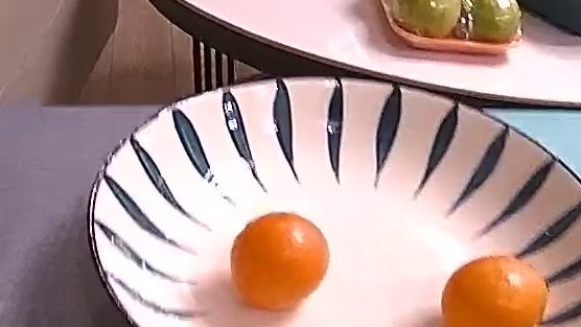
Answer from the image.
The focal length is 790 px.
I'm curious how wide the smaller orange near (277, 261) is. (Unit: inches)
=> 1.2 inches
